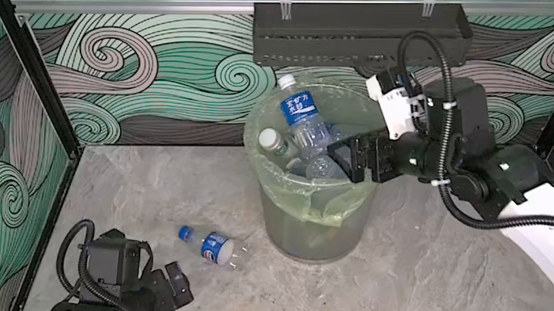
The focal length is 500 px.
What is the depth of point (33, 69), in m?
1.06
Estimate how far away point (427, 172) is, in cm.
61.9
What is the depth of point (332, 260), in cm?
102.5
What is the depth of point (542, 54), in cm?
107.7
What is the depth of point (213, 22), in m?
1.02
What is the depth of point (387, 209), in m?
1.12
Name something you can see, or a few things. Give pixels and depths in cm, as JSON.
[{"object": "grey mesh waste bin", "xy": [297, 235], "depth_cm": 96.5}]
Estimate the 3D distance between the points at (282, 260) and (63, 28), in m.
0.66
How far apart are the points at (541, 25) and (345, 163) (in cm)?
62.7
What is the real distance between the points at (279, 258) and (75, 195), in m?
0.50
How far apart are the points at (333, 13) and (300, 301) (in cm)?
56.5
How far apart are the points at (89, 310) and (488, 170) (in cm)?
46.3
